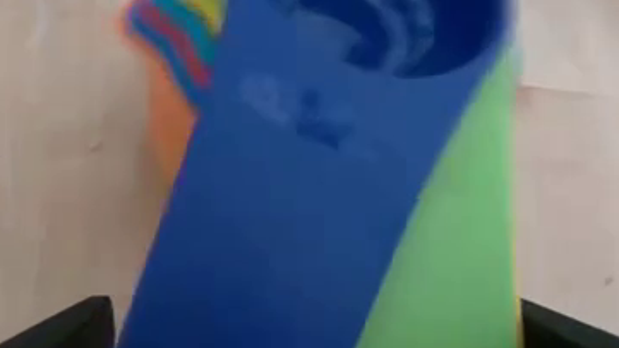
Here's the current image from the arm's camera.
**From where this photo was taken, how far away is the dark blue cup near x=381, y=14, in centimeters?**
About 10.0 cm.

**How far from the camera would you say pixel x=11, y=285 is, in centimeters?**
Estimated at 12.4 cm.

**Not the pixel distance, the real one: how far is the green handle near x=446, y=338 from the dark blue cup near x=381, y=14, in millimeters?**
Straight line: 55 mm.

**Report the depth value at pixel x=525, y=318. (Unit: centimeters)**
I'd say 9.7 cm.

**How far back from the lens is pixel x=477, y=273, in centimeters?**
Somewhere near 9.0 cm.

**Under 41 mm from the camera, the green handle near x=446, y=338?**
no

